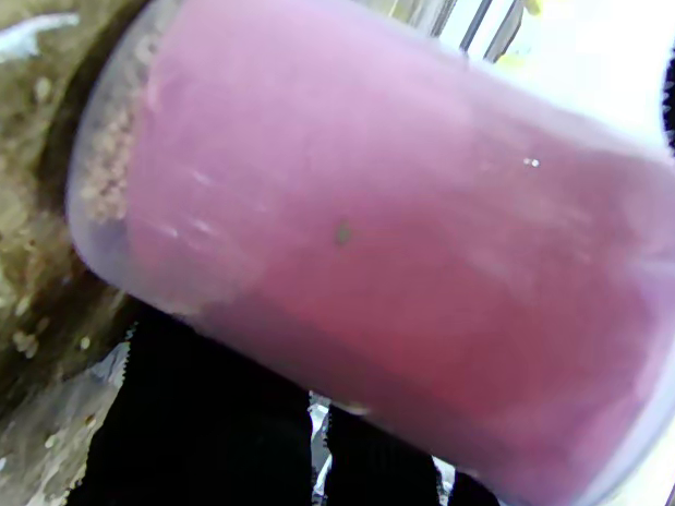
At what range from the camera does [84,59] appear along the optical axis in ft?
0.266

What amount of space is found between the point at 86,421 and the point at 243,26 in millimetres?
107

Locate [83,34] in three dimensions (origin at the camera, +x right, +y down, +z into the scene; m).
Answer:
(-0.033, -0.029, 0.079)

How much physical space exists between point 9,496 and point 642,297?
12.4 centimetres

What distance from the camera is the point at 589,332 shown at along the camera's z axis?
0.072 m

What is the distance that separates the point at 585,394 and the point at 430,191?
0.032 meters

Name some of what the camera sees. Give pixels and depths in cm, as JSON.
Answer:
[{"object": "pink cup", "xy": [390, 236], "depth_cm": 7.4}]

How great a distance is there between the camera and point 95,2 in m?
0.078

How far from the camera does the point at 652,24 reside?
0.515m

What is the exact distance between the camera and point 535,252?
0.236 ft

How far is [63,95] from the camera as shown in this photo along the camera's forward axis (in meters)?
0.080

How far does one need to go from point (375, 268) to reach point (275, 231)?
0.014m

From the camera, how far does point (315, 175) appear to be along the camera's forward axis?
0.075 m

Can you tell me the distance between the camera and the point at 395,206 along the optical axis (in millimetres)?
73

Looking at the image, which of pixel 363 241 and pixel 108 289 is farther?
pixel 108 289

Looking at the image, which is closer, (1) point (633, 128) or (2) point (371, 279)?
(2) point (371, 279)

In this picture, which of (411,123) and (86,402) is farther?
(86,402)

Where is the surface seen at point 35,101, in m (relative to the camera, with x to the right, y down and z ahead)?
(-0.038, -0.020, 0.078)
